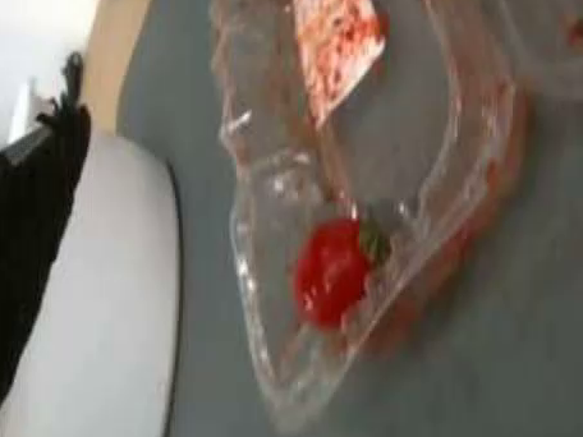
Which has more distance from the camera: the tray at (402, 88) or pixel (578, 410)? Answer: The tray at (402, 88)
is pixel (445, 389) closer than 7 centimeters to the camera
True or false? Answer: False
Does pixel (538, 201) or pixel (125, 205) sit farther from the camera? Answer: Pixel (125, 205)
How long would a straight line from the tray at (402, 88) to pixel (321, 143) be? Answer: 3.6 centimeters
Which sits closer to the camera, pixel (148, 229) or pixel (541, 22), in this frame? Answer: Pixel (541, 22)
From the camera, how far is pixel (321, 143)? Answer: 21.3 centimeters
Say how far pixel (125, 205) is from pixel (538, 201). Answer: 24.4 centimeters
